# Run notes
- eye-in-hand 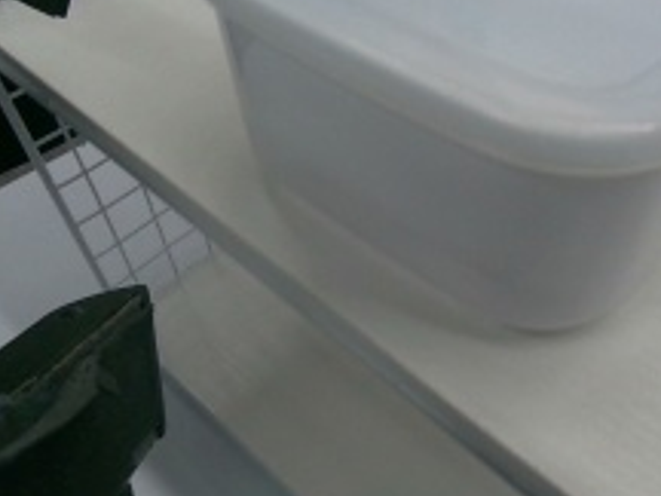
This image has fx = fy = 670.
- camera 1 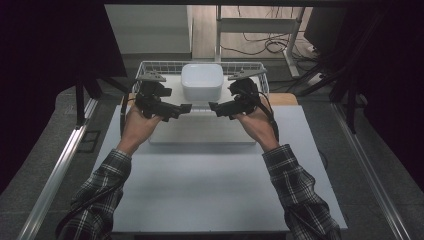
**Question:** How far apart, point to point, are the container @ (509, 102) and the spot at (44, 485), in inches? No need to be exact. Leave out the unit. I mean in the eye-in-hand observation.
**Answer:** 3

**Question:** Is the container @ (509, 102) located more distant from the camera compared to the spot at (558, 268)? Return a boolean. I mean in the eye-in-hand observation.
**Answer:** false

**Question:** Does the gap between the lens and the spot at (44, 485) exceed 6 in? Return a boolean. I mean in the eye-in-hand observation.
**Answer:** false

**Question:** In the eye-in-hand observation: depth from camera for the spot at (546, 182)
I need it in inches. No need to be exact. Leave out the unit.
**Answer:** 4

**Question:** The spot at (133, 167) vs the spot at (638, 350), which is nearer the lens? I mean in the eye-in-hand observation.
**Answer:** spot at (638, 350)

